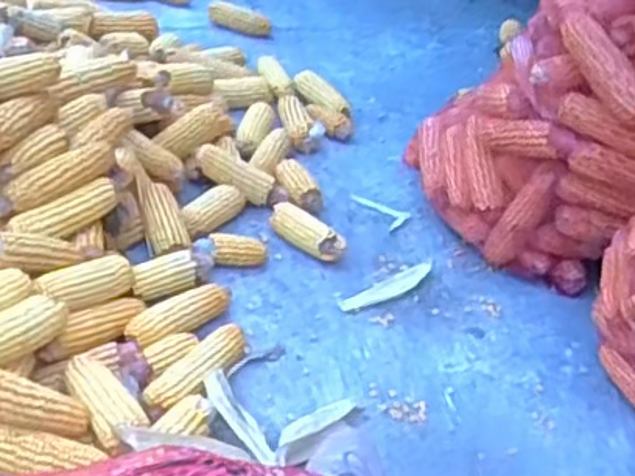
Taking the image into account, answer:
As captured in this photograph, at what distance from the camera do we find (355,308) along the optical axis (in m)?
1.218

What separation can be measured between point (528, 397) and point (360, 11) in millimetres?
1055

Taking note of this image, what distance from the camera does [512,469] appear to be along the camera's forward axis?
1.033 metres

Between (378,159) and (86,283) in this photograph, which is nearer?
(86,283)

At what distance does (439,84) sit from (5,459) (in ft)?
3.621

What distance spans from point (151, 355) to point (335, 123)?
0.603 m

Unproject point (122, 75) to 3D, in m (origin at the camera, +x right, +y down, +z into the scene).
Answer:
(-0.274, -0.229, 1.257)

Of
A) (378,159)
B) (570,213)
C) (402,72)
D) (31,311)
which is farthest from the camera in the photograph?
(402,72)

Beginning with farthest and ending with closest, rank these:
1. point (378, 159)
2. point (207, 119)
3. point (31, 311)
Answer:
point (378, 159) > point (207, 119) > point (31, 311)

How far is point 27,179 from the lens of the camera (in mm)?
1107

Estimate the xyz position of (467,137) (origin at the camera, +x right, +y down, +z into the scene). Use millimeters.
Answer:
(217, -145, 1299)

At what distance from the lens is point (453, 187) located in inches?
51.26

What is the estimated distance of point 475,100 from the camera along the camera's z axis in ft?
4.343

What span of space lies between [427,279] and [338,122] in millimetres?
374

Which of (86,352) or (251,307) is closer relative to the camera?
(86,352)

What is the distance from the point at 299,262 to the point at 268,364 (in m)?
0.202

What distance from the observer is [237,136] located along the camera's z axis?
1.471 m

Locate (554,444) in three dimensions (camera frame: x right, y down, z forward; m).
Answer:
(0.282, 0.245, 1.073)

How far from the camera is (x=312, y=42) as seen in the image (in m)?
1.807

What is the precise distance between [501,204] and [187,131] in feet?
1.571

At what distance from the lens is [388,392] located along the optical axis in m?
1.115

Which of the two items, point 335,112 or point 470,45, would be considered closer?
point 335,112

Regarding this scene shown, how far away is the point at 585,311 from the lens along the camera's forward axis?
1.248 meters
